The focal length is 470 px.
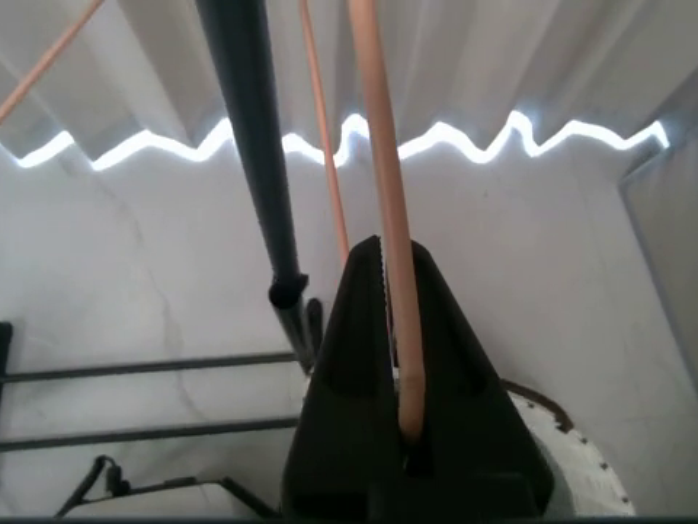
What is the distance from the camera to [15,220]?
1.144m

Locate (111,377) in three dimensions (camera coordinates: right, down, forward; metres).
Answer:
(-0.543, 0.264, 1.066)

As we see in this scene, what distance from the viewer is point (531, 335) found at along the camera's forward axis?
3.776 feet

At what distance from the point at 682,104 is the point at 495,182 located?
434 mm

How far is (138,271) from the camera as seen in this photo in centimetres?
113.9

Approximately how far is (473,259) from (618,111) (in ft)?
1.514

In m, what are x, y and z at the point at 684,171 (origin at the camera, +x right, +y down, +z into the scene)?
(0.788, -0.214, 1.099)

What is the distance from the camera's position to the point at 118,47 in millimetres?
769

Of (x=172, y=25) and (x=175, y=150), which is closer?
(x=172, y=25)

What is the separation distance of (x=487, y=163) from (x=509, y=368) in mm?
536

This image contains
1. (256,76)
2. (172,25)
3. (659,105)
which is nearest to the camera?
(256,76)

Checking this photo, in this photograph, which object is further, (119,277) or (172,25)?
(119,277)

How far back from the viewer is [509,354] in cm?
113.7

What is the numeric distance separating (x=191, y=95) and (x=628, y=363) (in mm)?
1185

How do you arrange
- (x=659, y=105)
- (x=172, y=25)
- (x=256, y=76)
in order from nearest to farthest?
(x=256, y=76)
(x=172, y=25)
(x=659, y=105)

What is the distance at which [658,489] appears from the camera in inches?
41.93

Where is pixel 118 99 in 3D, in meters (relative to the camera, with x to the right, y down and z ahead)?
(-0.482, -0.340, 0.974)

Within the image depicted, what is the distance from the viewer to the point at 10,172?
45.54 inches

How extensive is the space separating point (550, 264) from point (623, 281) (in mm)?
191

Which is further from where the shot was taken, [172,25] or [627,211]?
[627,211]

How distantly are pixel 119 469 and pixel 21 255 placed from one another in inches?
22.44

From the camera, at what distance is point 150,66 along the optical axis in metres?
0.835

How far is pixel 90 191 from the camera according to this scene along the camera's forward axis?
1.159 metres
